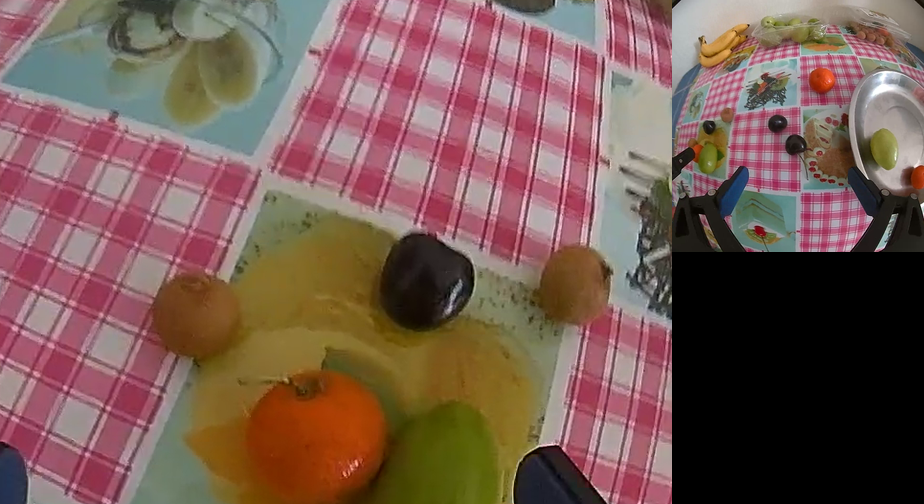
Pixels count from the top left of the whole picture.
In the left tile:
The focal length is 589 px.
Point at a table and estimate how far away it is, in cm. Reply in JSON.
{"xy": [103, 192], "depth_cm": 19.9}
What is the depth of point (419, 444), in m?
0.144
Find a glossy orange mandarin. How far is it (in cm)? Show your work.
Location: (317, 437)
Edge pixels: (243, 440), (387, 440)
Size in pixels = 387 - 243 = 144 px
Real size ≈ 3.7 cm
Depth = focal length · real size / size in pixels = 589 · 3.7 / 144 = 15.1 cm
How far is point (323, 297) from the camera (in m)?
0.186
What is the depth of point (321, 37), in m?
0.228
